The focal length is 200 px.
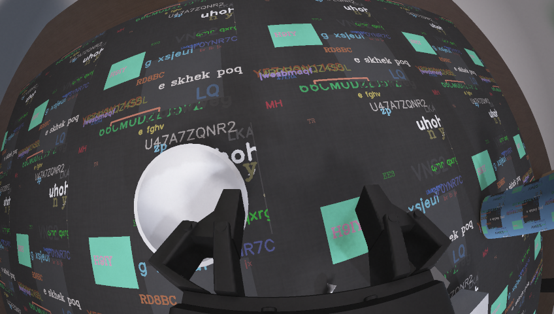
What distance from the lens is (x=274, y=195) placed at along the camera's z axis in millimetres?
147

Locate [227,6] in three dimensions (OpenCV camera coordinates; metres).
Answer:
(-0.071, -0.214, 0.229)

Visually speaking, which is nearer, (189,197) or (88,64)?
(189,197)

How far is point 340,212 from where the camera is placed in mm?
145

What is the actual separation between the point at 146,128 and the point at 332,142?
6.58 inches

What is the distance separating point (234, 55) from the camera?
19.2 centimetres

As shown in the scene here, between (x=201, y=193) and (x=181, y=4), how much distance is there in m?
0.297

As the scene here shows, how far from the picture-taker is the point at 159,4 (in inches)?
51.79

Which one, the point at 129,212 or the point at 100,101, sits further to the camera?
the point at 100,101

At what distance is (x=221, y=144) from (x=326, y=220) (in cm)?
10.0

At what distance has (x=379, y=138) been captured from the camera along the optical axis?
0.168 meters

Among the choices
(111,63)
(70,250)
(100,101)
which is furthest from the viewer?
(111,63)

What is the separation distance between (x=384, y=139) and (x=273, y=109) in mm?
104

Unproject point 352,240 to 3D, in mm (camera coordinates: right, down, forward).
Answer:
(57, 63, 138)

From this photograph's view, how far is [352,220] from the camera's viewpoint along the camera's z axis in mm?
143

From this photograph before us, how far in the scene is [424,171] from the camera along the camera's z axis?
16.0 centimetres

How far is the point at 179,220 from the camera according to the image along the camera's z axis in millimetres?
133
